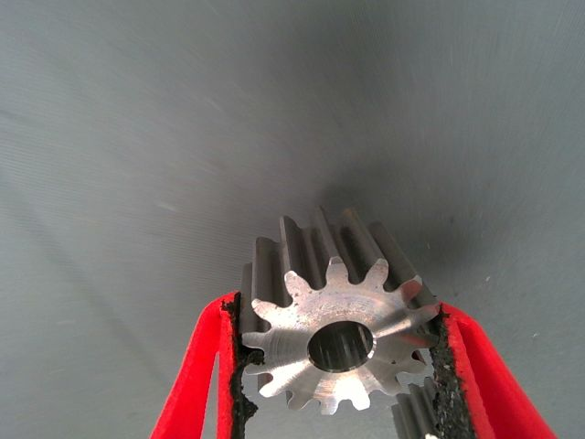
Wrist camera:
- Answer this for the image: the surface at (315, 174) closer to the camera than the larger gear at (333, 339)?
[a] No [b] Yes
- [a]
